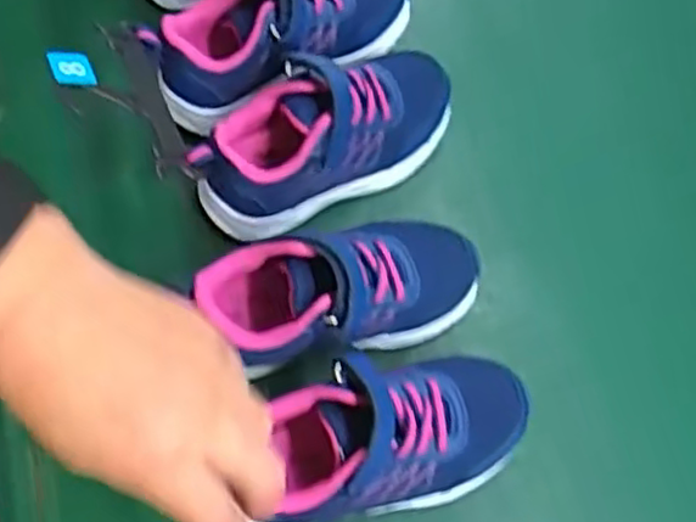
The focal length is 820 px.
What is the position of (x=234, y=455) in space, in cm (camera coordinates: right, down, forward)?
(-4.1, 7.0, 28.9)

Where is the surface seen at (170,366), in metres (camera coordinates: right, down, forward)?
(-0.062, 0.037, 0.281)

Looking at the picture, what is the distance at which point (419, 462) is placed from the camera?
0.42 metres

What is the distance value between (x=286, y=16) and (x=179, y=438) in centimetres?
28.5

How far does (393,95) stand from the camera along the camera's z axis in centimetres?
50.1

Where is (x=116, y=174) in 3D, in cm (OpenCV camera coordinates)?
(-16.1, -6.0, 56.8)

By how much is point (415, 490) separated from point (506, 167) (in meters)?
0.29

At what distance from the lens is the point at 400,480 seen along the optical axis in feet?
1.37

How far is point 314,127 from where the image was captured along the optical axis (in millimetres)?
460

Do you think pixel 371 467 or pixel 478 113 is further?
pixel 478 113

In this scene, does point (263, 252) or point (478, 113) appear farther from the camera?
point (478, 113)

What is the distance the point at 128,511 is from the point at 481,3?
0.42 meters

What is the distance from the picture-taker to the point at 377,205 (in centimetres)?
52.9

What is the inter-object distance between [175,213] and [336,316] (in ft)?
0.53

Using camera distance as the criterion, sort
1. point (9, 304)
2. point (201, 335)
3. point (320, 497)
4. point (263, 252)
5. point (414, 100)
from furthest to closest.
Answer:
point (414, 100), point (263, 252), point (320, 497), point (201, 335), point (9, 304)

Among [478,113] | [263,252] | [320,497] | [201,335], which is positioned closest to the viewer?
[201,335]

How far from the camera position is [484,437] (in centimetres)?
43.1

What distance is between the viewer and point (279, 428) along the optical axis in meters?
0.44

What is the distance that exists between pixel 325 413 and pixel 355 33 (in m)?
0.25

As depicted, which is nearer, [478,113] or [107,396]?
[107,396]

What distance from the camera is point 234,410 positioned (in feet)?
0.95

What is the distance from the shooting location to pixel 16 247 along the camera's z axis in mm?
273

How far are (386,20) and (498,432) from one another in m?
0.27
